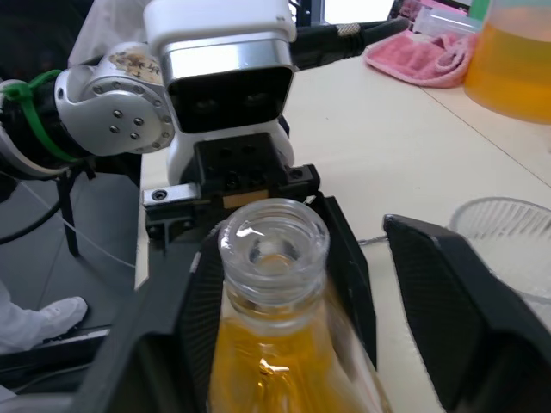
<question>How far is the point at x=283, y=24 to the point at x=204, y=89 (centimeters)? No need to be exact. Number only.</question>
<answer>3</answer>
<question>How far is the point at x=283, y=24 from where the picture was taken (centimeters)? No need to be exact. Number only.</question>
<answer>10</answer>
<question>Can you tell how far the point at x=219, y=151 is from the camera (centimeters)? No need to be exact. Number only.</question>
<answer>13</answer>
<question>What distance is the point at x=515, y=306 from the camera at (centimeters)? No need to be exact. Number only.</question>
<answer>6</answer>
